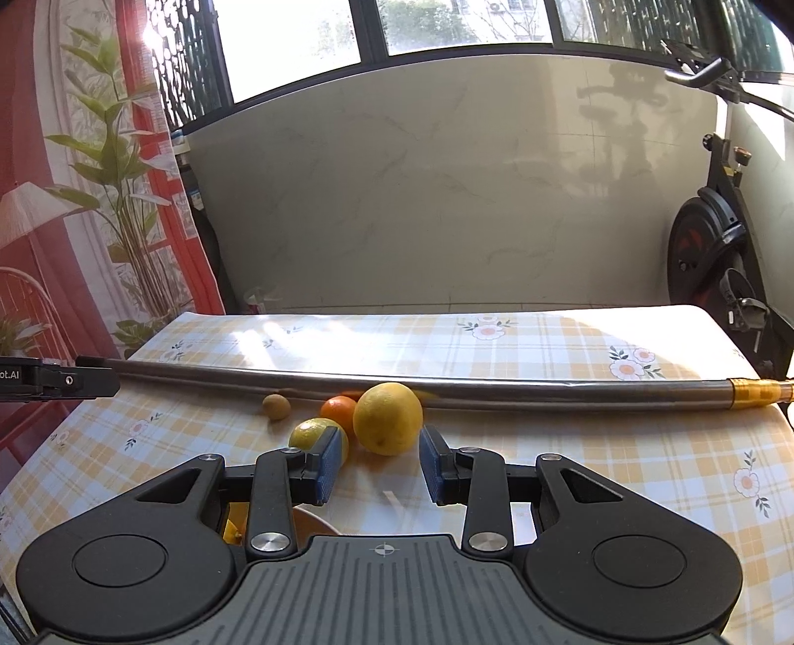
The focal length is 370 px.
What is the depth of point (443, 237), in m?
1.379
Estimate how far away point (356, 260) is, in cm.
154.1
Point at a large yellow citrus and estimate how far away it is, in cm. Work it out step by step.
Position in the image: (387, 417)
Opposite edges: (388, 382), (388, 455)
Span in the image = 455 - 382 = 73 px
True span: about 5.7 cm
Depth = focal length * true span / span in the image = 370 * 5.7 / 73 = 28.9 cm
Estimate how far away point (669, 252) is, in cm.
99.9
